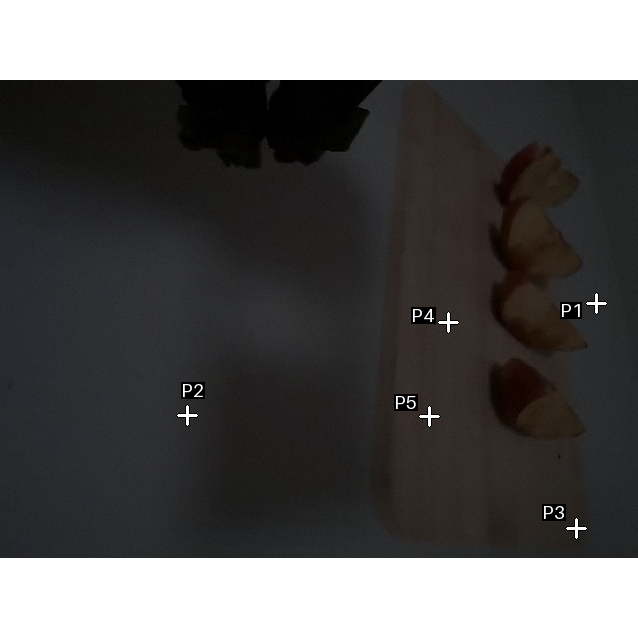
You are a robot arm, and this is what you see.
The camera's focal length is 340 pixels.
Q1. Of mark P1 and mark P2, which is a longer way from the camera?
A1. Mark P1

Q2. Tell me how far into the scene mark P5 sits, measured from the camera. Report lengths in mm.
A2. Roughly 104 mm

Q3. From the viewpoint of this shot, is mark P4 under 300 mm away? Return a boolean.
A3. True

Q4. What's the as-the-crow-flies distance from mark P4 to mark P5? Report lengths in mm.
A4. Roughly 35 mm

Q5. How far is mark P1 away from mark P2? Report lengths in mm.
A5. Roughly 274 mm

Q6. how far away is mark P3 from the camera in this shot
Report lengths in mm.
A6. Roughly 139 mm

